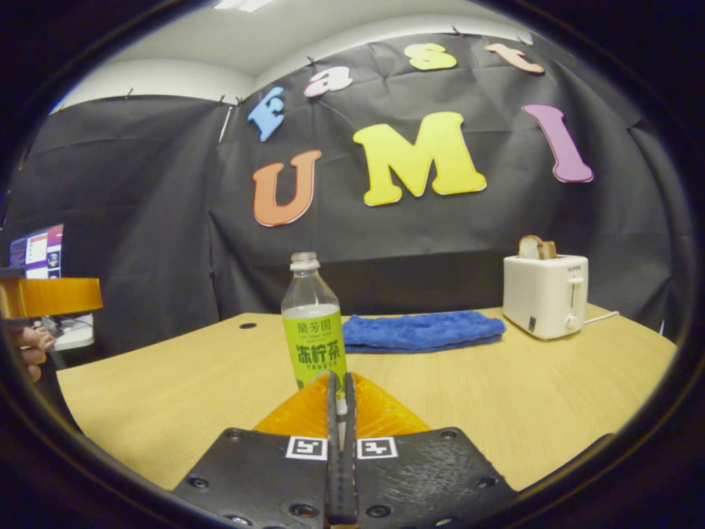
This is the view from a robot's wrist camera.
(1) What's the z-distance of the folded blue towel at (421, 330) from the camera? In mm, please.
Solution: 474 millimetres
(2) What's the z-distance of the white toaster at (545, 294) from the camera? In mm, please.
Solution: 315 millimetres
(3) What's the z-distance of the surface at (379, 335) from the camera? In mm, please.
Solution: 479 millimetres
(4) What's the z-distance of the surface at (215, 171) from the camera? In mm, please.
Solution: 1075 millimetres
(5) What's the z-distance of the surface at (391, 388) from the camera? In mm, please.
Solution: 297 millimetres
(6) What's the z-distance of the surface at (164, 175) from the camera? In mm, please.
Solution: 856 millimetres
